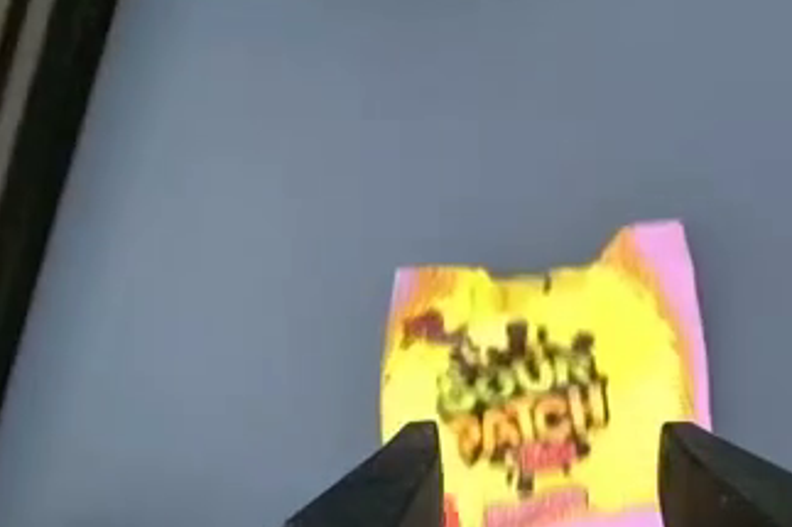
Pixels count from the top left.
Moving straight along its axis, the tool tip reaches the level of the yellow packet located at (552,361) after 56 mm.
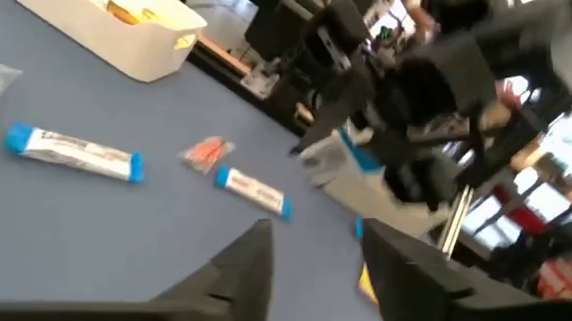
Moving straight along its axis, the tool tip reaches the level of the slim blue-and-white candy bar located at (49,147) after 131 mm.
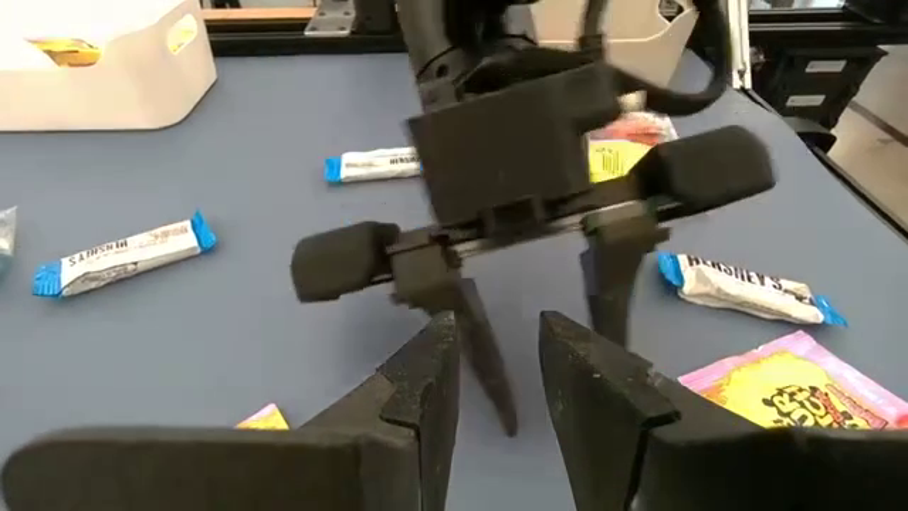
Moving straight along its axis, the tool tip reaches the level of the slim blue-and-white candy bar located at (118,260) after 149 mm.
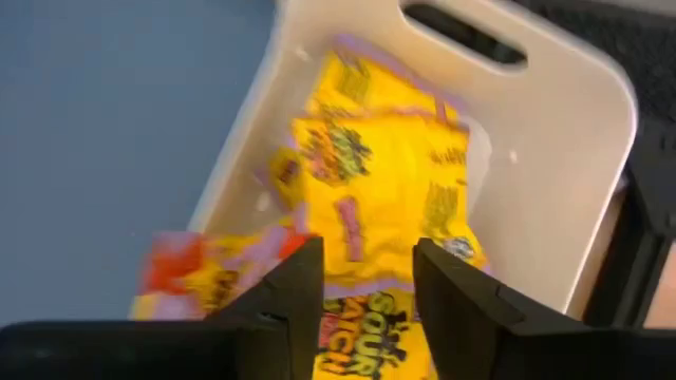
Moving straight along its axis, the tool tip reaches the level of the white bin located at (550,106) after 52 mm.
